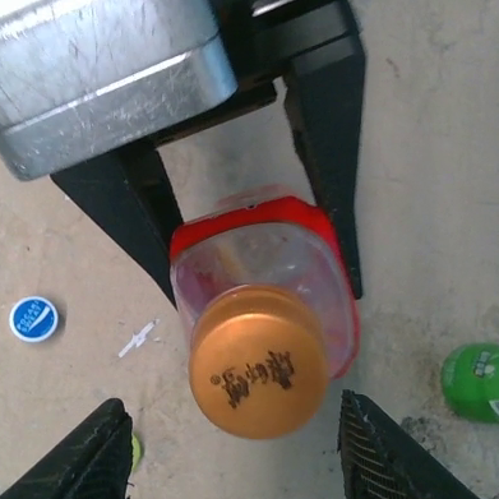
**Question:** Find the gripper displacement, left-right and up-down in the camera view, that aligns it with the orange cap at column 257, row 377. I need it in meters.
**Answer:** 0.004 right / 0.004 up

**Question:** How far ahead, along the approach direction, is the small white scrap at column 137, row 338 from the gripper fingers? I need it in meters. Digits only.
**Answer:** 0.212

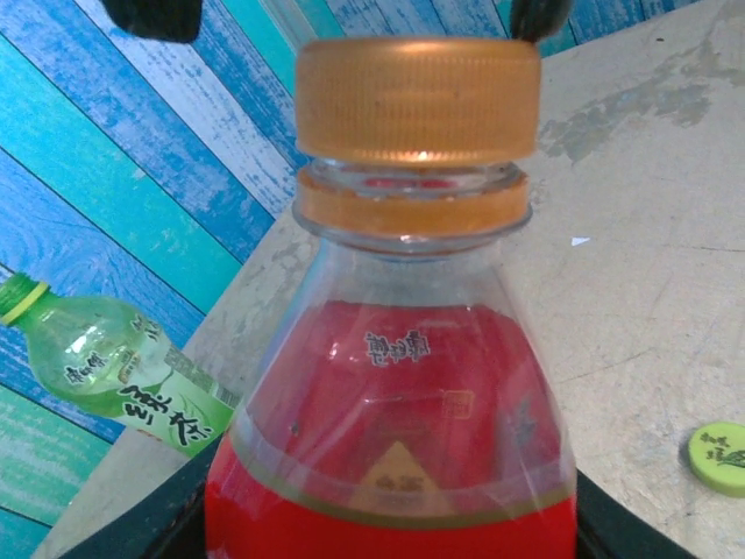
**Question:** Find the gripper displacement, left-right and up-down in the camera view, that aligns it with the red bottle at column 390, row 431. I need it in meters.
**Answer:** 0.001 right / 0.032 up

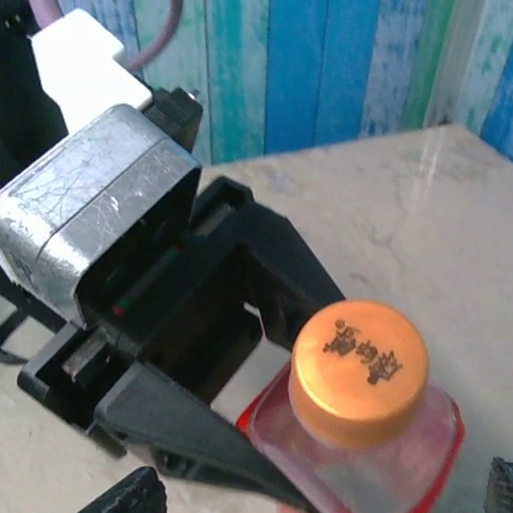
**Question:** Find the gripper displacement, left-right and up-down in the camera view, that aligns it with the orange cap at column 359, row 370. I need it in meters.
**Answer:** 0.007 right / 0.014 up

